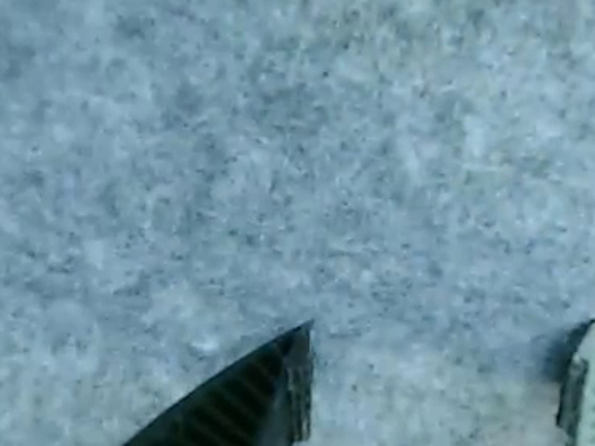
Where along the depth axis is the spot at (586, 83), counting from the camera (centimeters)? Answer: Approximately 12.0 centimeters
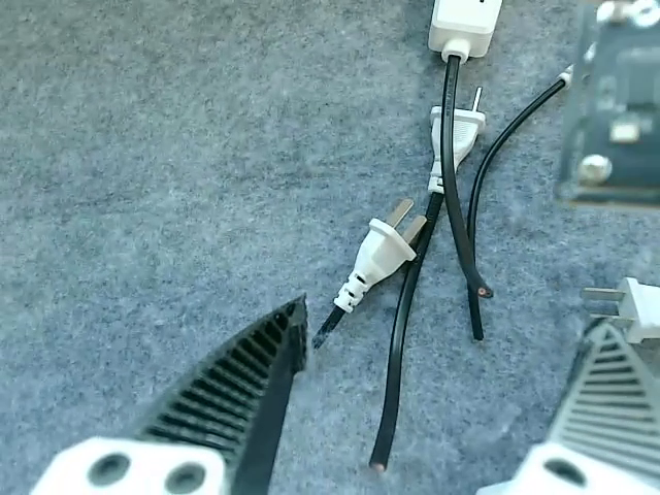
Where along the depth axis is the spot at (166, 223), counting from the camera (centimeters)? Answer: Approximately 25.4 centimeters
